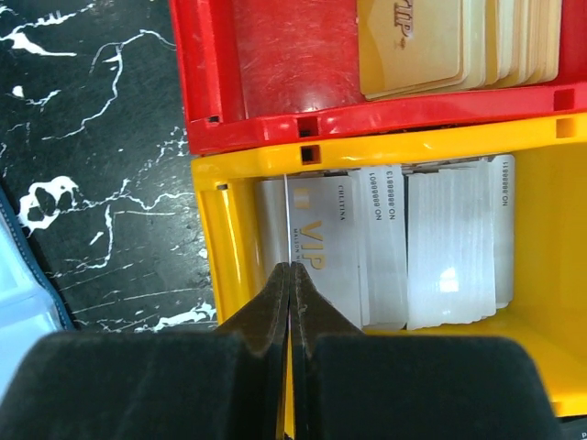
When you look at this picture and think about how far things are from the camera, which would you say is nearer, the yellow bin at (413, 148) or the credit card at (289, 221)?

the yellow bin

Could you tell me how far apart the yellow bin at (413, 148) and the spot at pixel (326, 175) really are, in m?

about 0.068 m

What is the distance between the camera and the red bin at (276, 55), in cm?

about 19.1 cm

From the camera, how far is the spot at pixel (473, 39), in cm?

about 15.0 cm

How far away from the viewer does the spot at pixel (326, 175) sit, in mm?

about 188 mm

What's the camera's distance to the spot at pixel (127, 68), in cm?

about 19.6 cm

